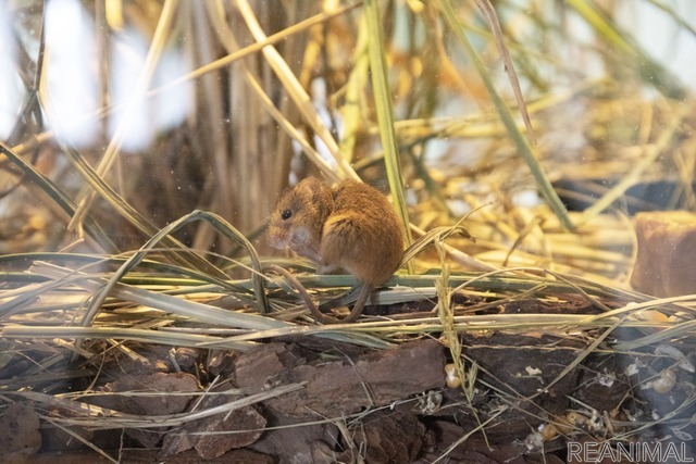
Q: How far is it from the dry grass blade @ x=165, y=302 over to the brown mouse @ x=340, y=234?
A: 0.065 m
